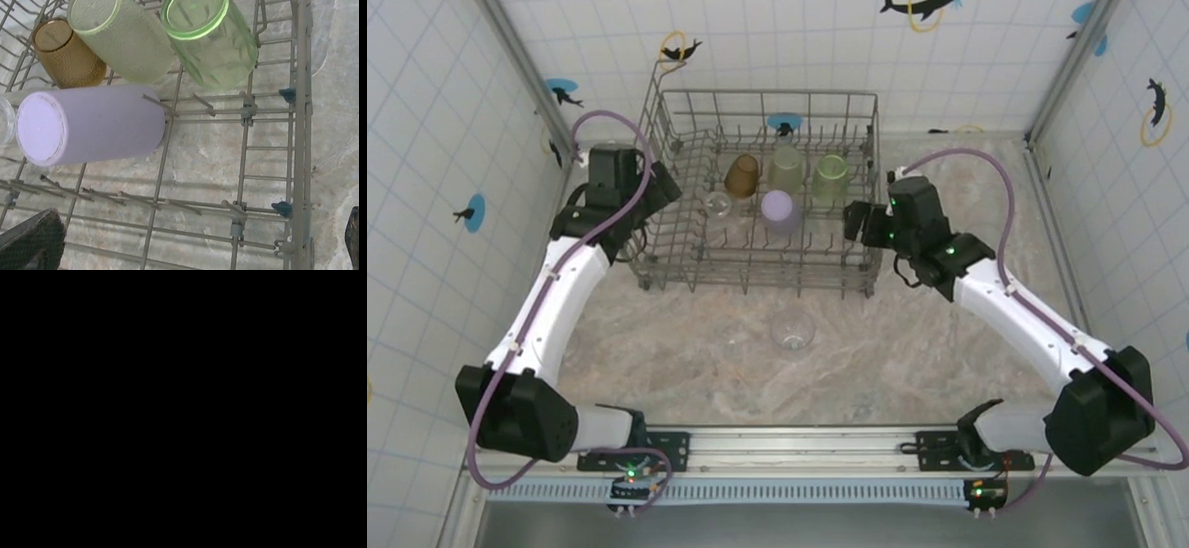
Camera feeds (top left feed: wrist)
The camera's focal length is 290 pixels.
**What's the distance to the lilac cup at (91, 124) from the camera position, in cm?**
Looks like 24.4 cm.

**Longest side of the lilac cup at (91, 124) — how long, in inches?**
I'd guess 5.6 in.

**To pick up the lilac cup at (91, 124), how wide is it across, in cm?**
Looks like 6.6 cm.

